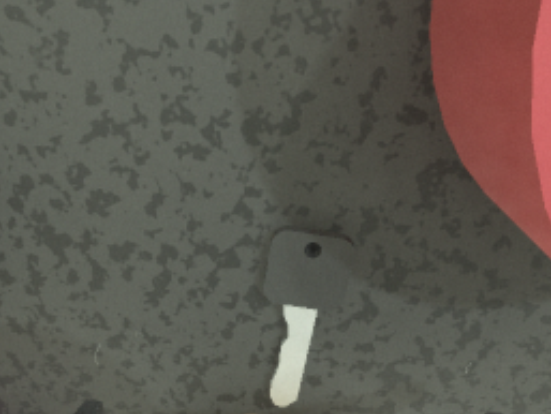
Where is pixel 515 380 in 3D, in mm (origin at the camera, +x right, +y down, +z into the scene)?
(63, 46, 131)

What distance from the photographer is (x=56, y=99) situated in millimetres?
110

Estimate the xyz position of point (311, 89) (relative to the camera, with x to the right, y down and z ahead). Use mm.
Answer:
(7, -24, 108)

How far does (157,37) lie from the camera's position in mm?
105

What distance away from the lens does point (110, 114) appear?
0.111m

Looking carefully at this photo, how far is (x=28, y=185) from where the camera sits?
0.384 feet

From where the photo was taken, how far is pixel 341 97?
4.25 inches

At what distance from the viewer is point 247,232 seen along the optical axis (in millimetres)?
119

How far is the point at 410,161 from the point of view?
0.367ft

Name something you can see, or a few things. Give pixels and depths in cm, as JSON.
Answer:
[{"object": "key", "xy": [303, 294], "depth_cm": 12.1}]

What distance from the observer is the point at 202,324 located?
12.9 centimetres
